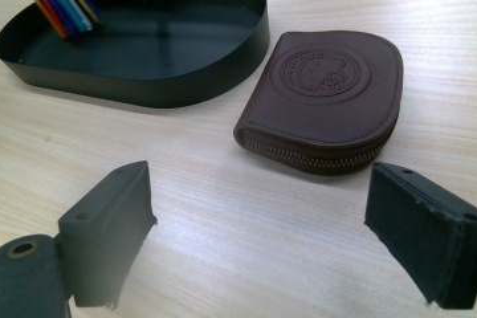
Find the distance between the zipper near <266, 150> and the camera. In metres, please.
Approximately 0.170 metres

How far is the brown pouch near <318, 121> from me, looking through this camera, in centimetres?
Approximately 15.7 centimetres

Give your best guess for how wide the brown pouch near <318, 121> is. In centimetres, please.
Approximately 8.4 centimetres

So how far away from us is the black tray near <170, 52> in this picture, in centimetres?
Approximately 27.0 centimetres

